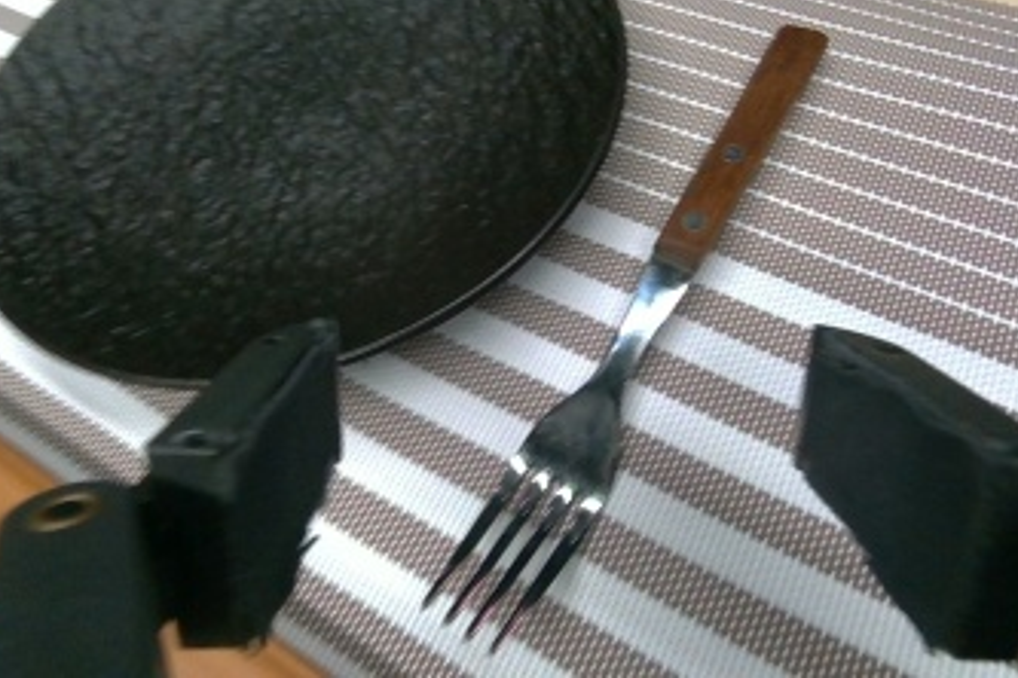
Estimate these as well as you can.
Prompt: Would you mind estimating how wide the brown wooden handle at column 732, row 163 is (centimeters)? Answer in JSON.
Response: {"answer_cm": 1.5}

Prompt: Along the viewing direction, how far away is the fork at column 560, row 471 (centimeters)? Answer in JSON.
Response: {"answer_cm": 16.2}

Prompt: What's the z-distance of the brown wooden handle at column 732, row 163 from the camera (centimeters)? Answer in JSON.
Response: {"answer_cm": 18.6}

